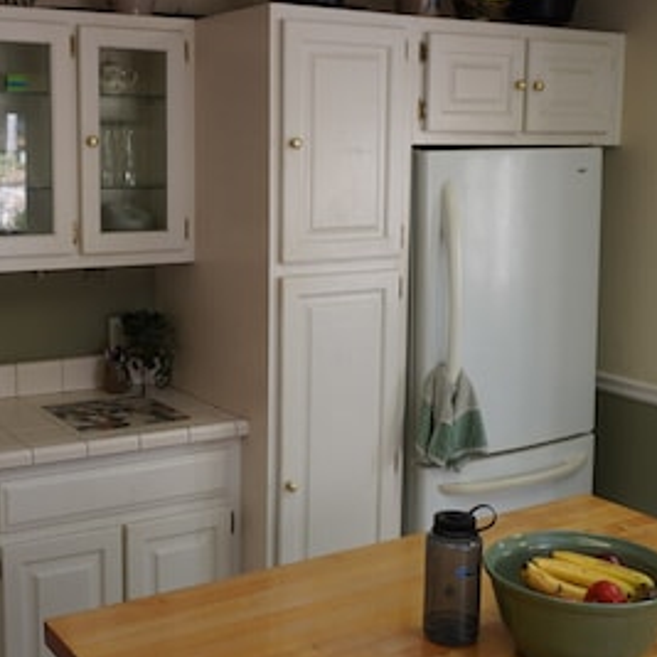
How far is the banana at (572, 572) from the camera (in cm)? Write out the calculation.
Edge pixels: (529, 563), (632, 590)
Physical size ≈ 16.4 cm
Apparent size = √((632 − 529)² + (590 − 563)²) = 106 px
Focal length ≈ 1080 px
Depth = focal length × physical size ÷ apparent size = 1080 × 16.4 ÷ 106 = 167.1 cm
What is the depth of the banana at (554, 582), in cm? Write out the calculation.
Edge pixels: (522, 570), (584, 600)
Physical size ≈ 10.3 cm
Apparent size = √((584 − 522)² + (600 − 570)²) = 69 px
Depth = focal length × physical size ÷ apparent size = 1080 × 10.3 ÷ 69 = 161.2 cm
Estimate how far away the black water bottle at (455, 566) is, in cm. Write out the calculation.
Edge pixels: (467, 508), (444, 646)
Physical size ≈ 22.1 cm
Apparent size = √((467 − 444)² + (646 − 508)²) = 140 px
Depth = focal length × physical size ÷ apparent size = 1080 × 22.1 ÷ 140 = 170.5 cm
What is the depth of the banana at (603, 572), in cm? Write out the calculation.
Edge pixels: (549, 557), (653, 581)
Physical size ≈ 16.4 cm
Apparent size = √((653 − 549)² + (581 − 557)²) = 107 px
Depth = focal length × physical size ÷ apparent size = 1080 × 16.4 ÷ 107 = 165.5 cm
